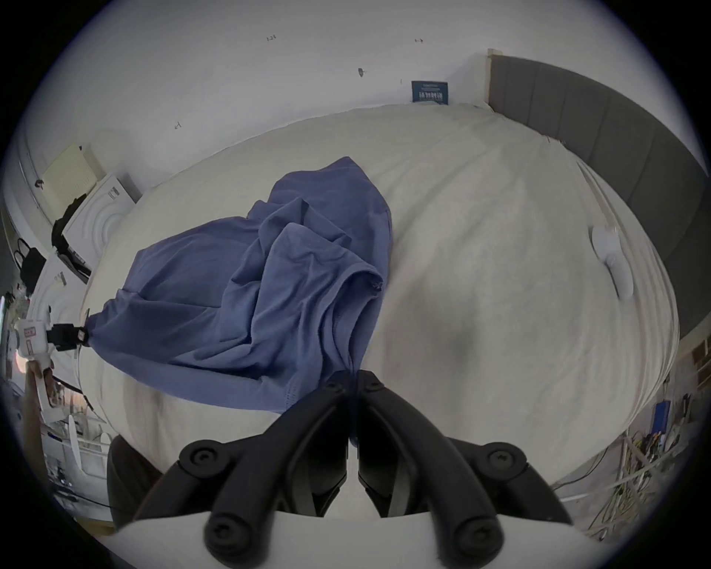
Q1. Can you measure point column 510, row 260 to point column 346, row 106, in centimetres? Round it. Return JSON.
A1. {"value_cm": 98}

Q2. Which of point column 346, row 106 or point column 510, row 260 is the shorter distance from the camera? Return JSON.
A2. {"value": "point column 510, row 260"}

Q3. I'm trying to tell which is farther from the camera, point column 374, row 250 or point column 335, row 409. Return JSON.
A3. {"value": "point column 374, row 250"}

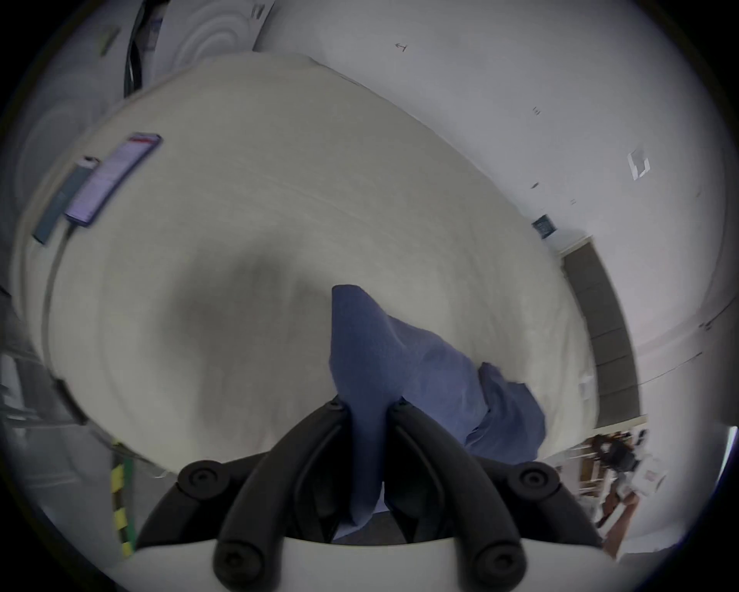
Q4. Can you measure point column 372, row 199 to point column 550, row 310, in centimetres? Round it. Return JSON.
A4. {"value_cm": 53}

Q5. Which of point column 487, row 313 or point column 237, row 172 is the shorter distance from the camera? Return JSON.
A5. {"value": "point column 237, row 172"}

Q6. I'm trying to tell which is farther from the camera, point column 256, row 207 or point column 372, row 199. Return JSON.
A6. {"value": "point column 372, row 199"}

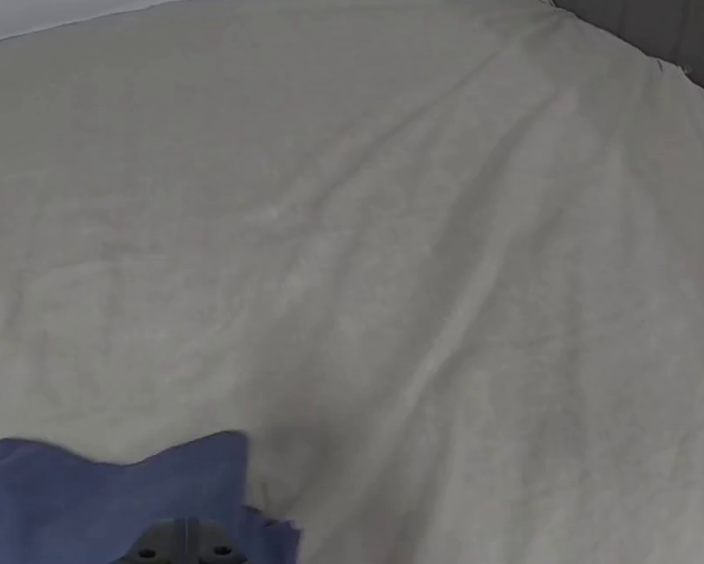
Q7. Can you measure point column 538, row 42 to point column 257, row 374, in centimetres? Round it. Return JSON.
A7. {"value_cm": 73}

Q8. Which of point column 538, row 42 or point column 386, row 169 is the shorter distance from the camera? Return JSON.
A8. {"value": "point column 386, row 169"}

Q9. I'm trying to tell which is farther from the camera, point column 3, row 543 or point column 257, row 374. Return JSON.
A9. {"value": "point column 257, row 374"}

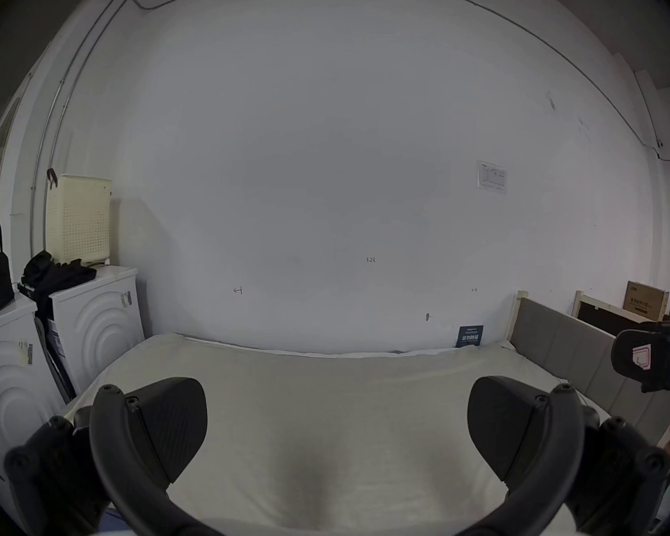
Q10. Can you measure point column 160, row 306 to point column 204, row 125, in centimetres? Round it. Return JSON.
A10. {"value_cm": 106}

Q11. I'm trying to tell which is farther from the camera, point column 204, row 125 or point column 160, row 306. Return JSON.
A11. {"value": "point column 160, row 306"}

